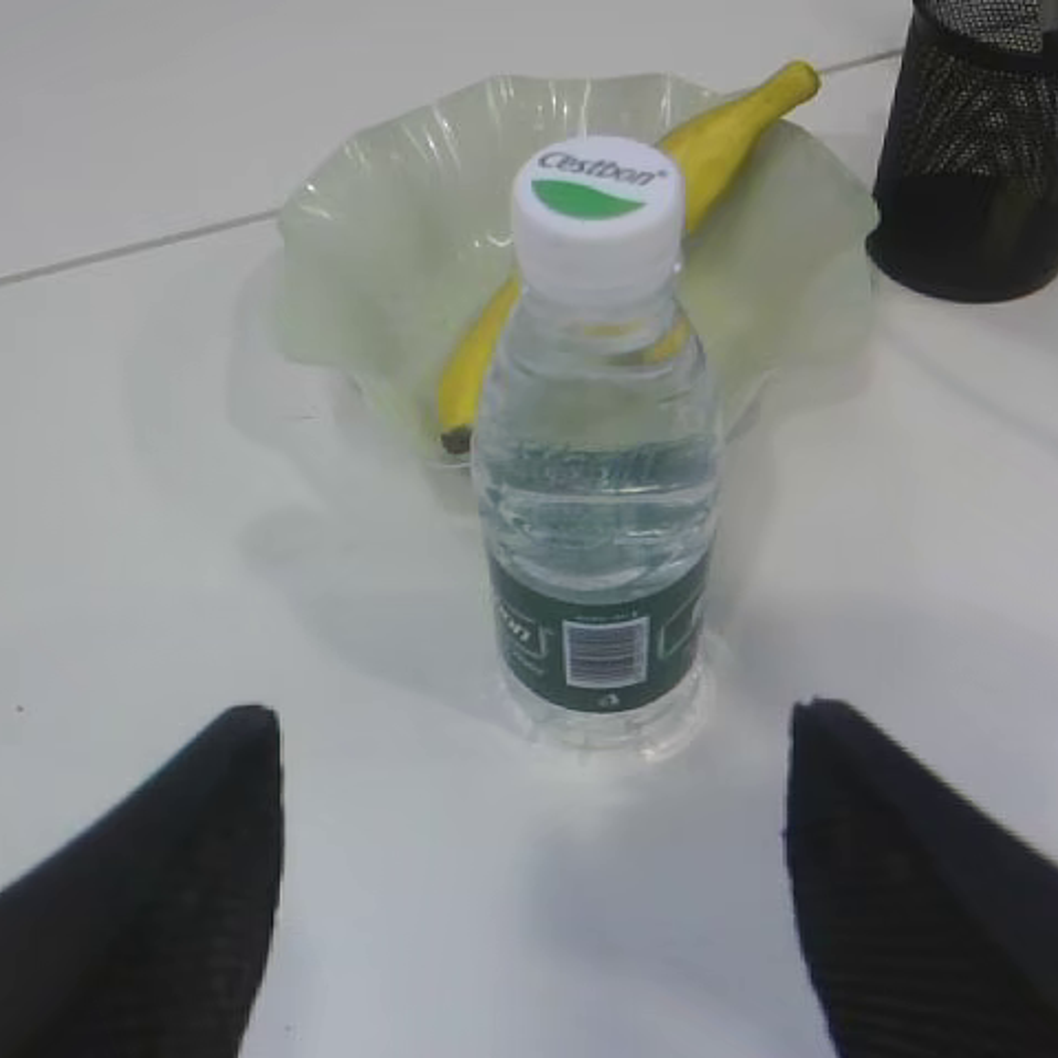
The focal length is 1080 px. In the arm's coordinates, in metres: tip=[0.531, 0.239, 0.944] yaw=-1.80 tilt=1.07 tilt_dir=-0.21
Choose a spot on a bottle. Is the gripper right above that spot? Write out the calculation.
Bottle: pixel (598, 450)
Spot straight below the gripper: below the image
Gap right in the image ≈ 0.013 m
Gap up in the image ≈ 0.100 m
Image right, in the arm's axes = (cos(yaw), sin(yaw)) = (cos(-1.80), sin(-1.80)) = (-0.227, -0.974)
Image up, in the arm's axes = (-sin(yaw), cos(yaw)) = (0.974, -0.227)
Move = gap right × image right + gap up × image up = 0.013 × (-0.227, -0.974) + 0.100 × (0.974, -0.227) = (0.094, -0.035) m
New position = tip + move = (0.531, 0.239) + (0.094, -0.035) = (0.625, 0.204) m
Distance to move = √(0.094² + (-0.035)²) = 0.100 m
Lined up (within 0.02 m)? 0.100 ≥ 0.02, so no
